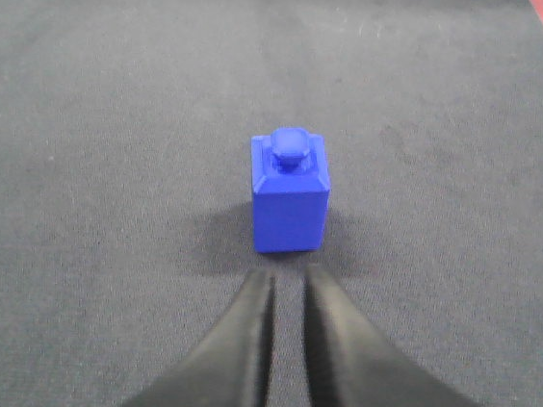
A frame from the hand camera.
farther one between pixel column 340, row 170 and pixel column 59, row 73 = Pixel column 59, row 73.
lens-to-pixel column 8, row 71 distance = 43.0 centimetres.
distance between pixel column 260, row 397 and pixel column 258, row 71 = 40.0 centimetres.
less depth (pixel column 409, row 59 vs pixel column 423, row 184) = Pixel column 423, row 184.
